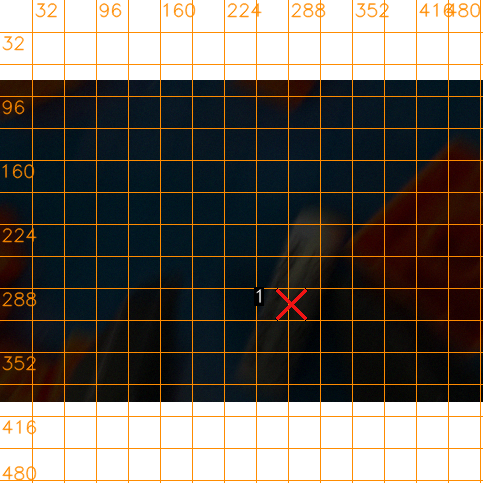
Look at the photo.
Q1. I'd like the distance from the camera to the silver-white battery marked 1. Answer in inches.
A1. about 3.9 in

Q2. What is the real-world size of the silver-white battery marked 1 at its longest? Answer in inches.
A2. about 1.9 in

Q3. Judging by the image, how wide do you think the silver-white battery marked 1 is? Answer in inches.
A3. about 0.5 in

